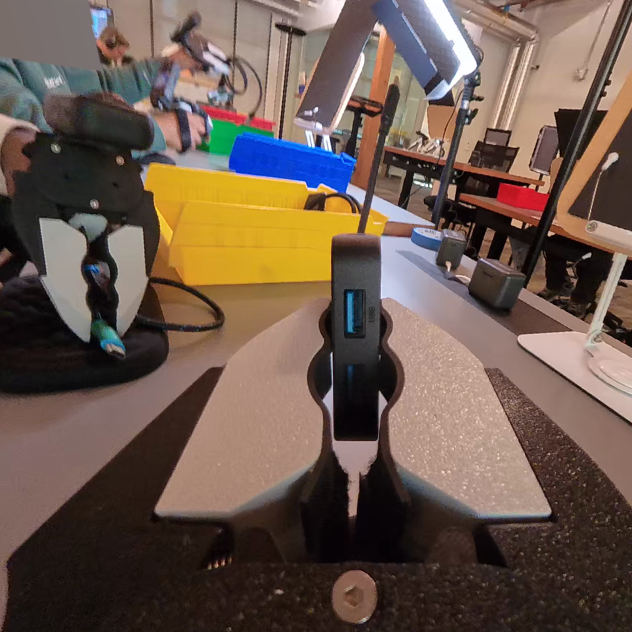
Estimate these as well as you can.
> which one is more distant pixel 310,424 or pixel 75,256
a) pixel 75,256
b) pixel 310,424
a) pixel 75,256
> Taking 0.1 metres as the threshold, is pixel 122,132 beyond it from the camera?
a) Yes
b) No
a) Yes
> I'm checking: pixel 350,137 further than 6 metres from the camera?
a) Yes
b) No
b) No
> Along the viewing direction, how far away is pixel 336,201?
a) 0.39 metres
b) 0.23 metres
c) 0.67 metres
c) 0.67 metres
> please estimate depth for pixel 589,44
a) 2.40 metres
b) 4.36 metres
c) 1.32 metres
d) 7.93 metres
b) 4.36 metres
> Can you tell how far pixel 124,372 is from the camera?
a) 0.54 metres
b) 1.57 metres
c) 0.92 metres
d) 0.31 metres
d) 0.31 metres
